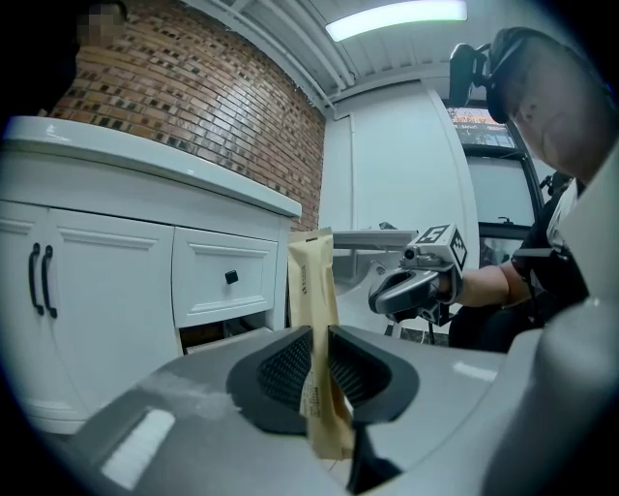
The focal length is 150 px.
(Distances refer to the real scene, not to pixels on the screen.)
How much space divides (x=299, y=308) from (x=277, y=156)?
50.21 inches

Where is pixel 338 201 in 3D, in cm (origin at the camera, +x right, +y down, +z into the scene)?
(26.8, -47.4, 140.0)

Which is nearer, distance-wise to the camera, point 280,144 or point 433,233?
point 433,233

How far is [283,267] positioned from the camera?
1.652 ft

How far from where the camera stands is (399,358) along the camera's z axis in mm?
53

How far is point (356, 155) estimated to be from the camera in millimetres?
1333

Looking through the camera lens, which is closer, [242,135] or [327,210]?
[242,135]

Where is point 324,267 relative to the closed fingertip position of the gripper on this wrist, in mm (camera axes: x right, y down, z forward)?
(3, -37, 21)

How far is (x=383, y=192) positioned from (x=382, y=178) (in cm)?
13.9

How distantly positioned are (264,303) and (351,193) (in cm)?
126.2

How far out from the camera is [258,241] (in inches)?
16.36

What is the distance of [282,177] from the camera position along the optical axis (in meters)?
1.127

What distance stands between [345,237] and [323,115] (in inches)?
79.97

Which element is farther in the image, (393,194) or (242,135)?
(393,194)

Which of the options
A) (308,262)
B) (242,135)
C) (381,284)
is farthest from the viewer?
(242,135)

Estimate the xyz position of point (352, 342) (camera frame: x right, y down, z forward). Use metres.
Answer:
(0.025, 0.058, 0.080)

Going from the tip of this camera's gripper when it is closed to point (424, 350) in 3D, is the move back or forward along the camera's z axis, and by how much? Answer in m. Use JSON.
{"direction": "back", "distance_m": 0.056}

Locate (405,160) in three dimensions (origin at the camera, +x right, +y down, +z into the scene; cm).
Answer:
(83.4, -79.7, 105.2)

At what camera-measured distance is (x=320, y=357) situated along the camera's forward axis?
0.352ft

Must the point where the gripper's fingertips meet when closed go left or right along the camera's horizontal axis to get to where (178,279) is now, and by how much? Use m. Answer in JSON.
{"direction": "left", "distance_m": 0.295}

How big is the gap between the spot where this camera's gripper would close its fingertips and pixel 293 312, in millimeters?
29

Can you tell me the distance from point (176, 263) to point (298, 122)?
1688 millimetres

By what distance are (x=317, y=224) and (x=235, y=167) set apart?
95.2 centimetres

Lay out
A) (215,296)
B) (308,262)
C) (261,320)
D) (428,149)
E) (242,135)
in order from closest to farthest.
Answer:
(308,262)
(215,296)
(261,320)
(242,135)
(428,149)

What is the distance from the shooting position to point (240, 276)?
37.5cm

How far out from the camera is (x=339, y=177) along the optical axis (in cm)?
142.1

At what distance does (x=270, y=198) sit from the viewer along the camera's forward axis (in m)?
0.401
